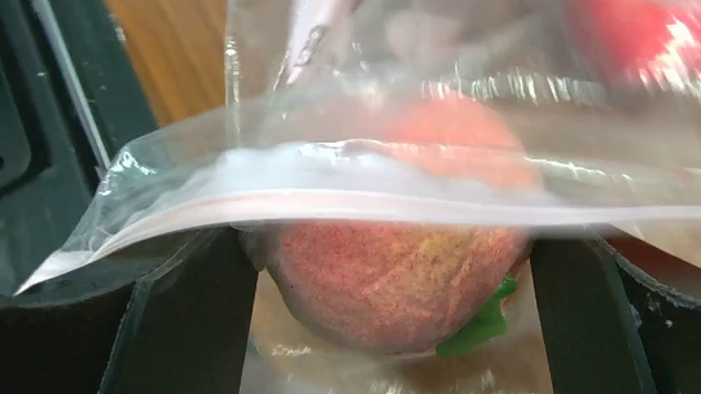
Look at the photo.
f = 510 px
Where in the image can you see the pink zip strip?
Answer: [367, 198]
